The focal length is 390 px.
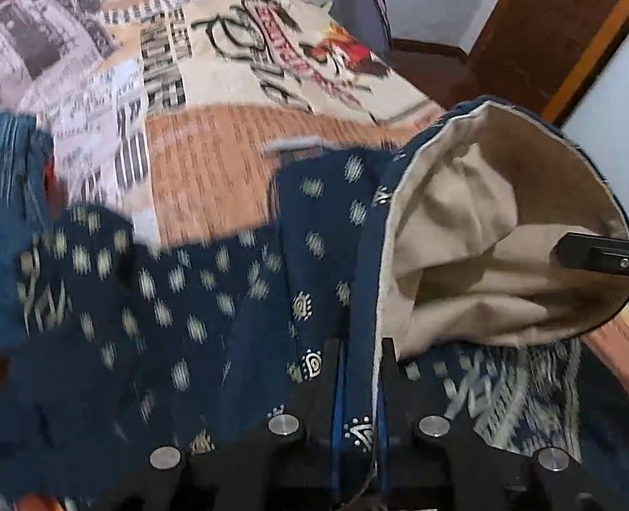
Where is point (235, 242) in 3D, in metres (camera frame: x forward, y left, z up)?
(0.254, 0.053, 0.009)

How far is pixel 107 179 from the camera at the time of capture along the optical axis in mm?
301

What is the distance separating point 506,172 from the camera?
0.558ft

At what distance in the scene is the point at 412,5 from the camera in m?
1.620

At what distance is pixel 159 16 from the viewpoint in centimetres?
47.9

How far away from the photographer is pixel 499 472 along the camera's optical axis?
60 mm

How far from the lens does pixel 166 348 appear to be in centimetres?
19.4

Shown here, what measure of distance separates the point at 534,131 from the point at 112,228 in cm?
22.6

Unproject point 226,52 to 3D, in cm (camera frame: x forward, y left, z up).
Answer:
(46.9, 12.9, 27.8)

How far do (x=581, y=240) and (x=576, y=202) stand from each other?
0.022 metres

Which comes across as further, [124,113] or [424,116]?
[424,116]

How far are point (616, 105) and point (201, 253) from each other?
4.020 ft

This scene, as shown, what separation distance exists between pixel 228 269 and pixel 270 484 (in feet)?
0.597

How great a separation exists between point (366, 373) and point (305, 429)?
2.4 centimetres

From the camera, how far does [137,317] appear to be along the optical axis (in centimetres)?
19.6

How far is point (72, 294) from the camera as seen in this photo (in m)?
0.181

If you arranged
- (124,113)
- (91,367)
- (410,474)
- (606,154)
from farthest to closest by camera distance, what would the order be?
1. (606,154)
2. (124,113)
3. (91,367)
4. (410,474)

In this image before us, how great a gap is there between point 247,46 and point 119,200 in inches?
12.70

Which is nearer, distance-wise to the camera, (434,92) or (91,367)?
(91,367)

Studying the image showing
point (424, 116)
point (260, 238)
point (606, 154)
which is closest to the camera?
point (260, 238)

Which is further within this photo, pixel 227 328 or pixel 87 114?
pixel 87 114

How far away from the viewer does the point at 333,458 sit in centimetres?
7.2

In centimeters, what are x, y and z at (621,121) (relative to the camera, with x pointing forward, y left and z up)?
(82.8, -90.6, 41.2)
